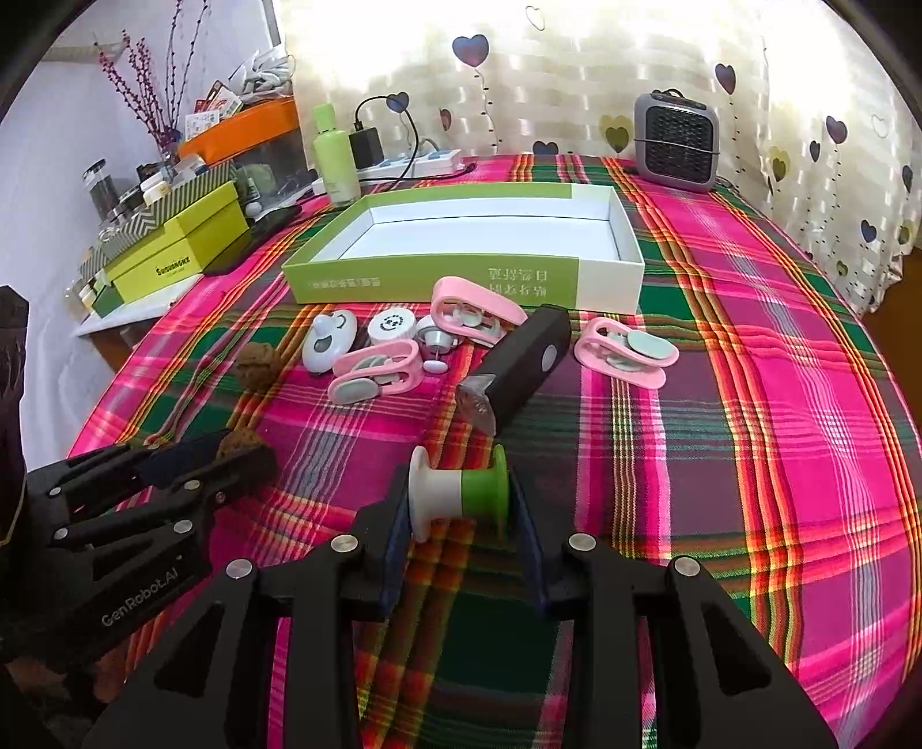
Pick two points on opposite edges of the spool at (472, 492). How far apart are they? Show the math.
Physical size: about 3.0 cm
Edges: (408, 494), (507, 491)
Apparent size = sqrt((507 - 408)^2 + (494 - 491)^2) = 99 px
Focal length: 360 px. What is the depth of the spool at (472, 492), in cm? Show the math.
Distance from the camera = focal length * physical size / apparent size = 360 * 3.0 / 99 = 10.9 cm
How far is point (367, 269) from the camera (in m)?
0.211
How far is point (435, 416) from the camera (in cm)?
16.2
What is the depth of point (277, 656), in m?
0.093
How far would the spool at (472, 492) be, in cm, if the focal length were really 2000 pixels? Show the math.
Distance from the camera = focal length * physical size / apparent size = 2000 * 3.0 / 99 = 60.6 cm
